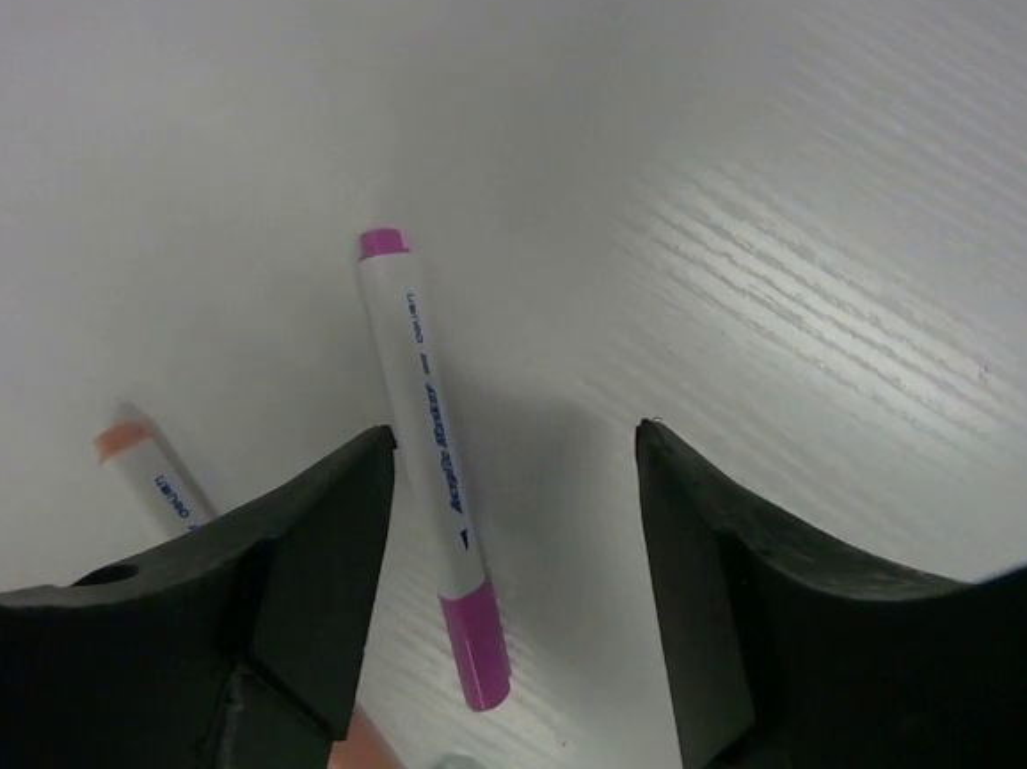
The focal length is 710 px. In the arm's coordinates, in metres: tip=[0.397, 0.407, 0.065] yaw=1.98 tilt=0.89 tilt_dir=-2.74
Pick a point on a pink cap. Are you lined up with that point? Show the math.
Pink cap: at (471, 617)
Spot straight below the gripper: (521, 424)
Error right in the image ≈ -0.013 m
Error up in the image ≈ -0.050 m
Image right, in the arm's axes = (cos(yaw), sin(yaw)) = (cos(1.98), sin(1.98)) = (-0.398, 0.917)
Image up, in the arm's axes = (-sin(yaw), cos(yaw)) = (-0.917, -0.398)
Move = error right × image right + error up × image up = -0.013 × (-0.398, 0.917) + (-0.050) × (-0.917, -0.398) = (0.051, 0.008) m
Target = tip + move = (0.397, 0.407) + (0.051, 0.008) = (0.448, 0.415) m
Length of the move = √(0.051² + 0.008²) = 0.052 m
Lined up (within 0.02 m)? 0.052 ≥ 0.02, so no
